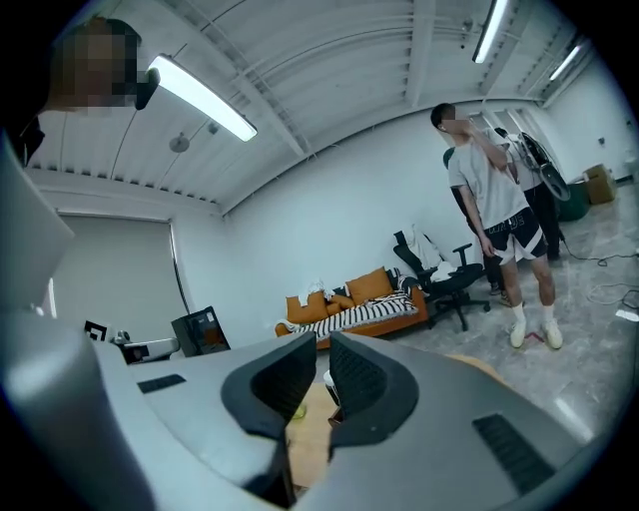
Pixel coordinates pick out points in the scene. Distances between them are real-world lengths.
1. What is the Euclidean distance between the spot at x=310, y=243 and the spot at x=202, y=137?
1.98 metres
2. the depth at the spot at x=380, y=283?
1.78 metres
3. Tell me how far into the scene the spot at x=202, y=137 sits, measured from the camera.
1.20 metres
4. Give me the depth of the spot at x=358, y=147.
1.96 metres
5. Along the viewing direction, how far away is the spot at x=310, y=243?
2.23 metres
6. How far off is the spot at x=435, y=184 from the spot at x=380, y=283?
1.59 metres
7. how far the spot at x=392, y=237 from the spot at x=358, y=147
1.45 metres
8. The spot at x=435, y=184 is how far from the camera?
1.68 metres
